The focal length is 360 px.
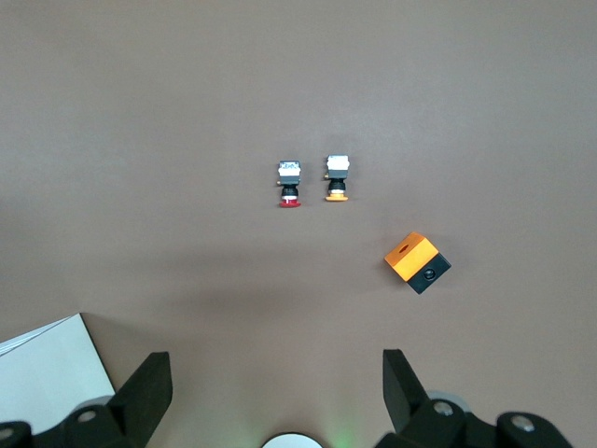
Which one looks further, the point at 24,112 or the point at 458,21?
the point at 24,112

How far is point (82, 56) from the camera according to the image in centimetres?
62.9

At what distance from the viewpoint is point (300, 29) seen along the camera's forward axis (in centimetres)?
61.2

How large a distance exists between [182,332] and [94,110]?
0.44m

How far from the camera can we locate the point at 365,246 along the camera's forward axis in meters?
0.66

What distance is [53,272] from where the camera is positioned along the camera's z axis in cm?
67.9

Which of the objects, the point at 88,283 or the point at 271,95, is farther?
the point at 88,283

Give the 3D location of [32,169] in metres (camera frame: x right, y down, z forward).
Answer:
(-0.493, -0.103, 0.656)

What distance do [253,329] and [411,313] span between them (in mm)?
299

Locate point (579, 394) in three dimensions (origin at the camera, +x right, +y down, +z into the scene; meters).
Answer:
(0.530, 0.320, 0.680)

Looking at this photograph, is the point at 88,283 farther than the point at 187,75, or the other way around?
the point at 88,283

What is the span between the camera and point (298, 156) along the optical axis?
0.64 meters

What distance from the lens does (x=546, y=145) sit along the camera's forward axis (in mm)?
624

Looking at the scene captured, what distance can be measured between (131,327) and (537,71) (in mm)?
865

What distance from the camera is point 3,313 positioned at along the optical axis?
0.69 metres

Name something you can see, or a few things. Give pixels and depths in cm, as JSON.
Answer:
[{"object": "yellow-capped button", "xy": [338, 178], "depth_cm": 62.1}, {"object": "red-capped button", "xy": [289, 182], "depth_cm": 62.1}, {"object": "orange block", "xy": [417, 263], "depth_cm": 58.3}]

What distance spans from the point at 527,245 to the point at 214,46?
65.9 cm

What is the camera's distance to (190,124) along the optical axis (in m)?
0.64
